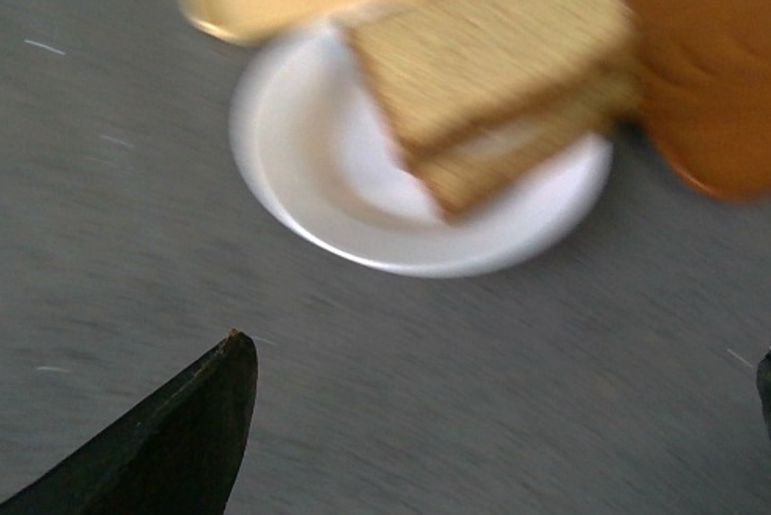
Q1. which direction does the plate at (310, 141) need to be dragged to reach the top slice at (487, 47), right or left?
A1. right

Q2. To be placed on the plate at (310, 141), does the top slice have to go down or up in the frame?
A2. down

